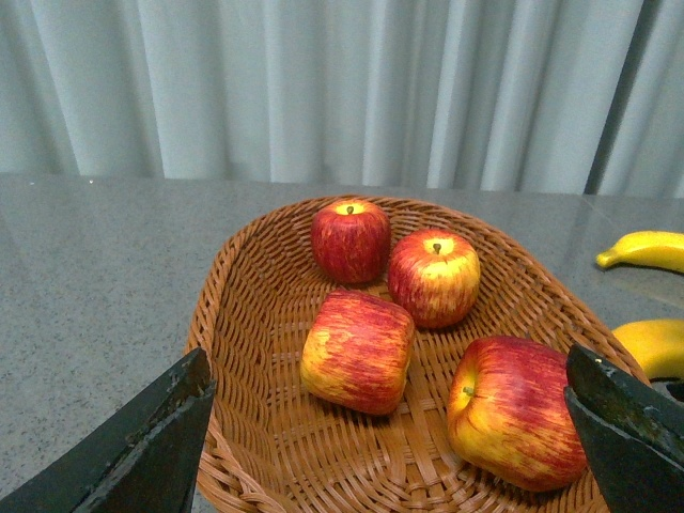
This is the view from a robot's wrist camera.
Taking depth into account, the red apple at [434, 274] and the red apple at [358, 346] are 99mm apart.
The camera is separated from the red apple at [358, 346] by 224mm.
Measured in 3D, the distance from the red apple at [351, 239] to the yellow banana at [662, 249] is 337mm.
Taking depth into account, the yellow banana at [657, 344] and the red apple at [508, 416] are 192mm apart.
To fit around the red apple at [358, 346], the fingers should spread 57mm.
